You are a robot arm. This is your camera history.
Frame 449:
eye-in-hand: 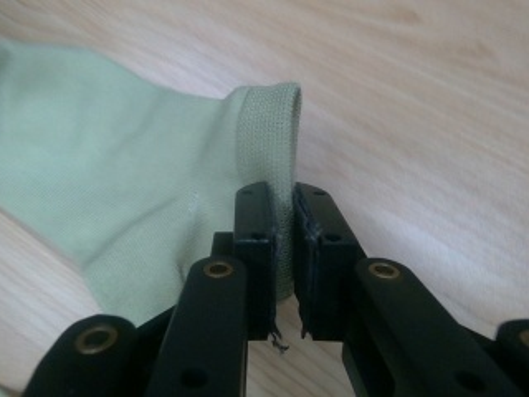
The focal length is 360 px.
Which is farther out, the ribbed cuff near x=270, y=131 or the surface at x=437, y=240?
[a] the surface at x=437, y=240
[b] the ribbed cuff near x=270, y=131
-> [a]
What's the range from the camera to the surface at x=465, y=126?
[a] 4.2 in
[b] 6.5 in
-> [b]
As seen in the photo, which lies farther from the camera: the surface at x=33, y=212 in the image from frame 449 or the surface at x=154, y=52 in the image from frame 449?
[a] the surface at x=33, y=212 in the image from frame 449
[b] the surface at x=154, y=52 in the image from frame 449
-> [b]
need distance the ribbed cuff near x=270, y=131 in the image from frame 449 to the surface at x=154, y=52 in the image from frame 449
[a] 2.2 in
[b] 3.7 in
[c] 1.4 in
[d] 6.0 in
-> [b]
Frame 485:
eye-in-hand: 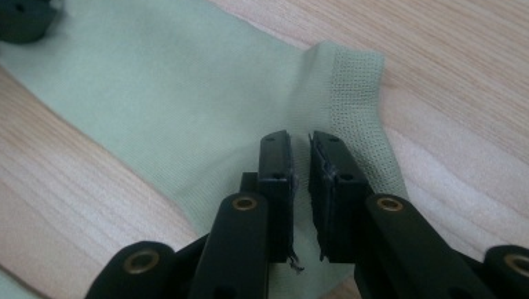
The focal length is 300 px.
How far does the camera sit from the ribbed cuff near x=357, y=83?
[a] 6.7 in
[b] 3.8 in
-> [b]
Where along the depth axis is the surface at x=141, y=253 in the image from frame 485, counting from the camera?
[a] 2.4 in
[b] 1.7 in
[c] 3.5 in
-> [a]
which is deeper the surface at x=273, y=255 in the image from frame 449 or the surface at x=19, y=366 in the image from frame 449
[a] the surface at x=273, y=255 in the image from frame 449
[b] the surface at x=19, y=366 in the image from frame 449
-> [b]
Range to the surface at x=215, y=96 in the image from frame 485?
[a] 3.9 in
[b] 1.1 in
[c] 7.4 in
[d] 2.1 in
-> [a]
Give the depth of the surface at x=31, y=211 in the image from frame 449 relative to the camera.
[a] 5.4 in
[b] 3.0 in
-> [a]
